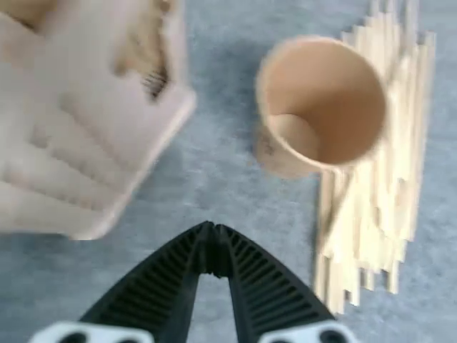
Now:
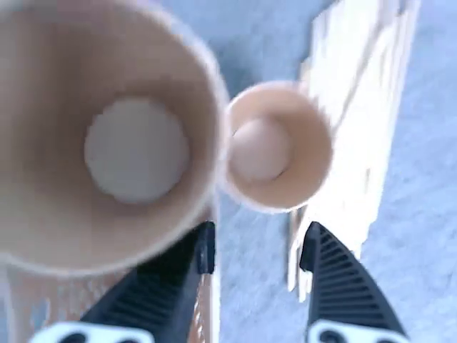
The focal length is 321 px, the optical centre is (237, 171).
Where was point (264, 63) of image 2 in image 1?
hidden
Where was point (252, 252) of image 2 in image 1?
hidden
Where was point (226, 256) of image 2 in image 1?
hidden
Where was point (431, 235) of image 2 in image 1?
out of view
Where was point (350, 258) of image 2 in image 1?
on the gripper
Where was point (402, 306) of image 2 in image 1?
out of view
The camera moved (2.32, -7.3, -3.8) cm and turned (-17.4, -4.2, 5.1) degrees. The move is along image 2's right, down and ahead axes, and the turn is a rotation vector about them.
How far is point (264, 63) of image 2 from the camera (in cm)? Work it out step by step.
Match in image 1: hidden, so can't triangulate
Estimated depth: about 26.7 cm
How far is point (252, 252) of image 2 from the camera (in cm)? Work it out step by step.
Match in image 1: hidden, so can't triangulate
Estimated depth: about 27.7 cm
